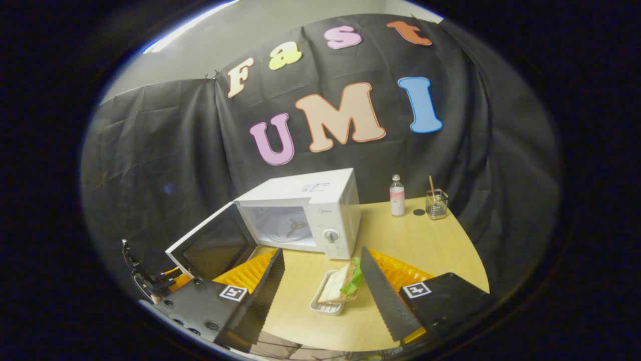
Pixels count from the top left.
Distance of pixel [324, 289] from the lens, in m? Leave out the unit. 0.317
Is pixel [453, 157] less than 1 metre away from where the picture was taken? yes
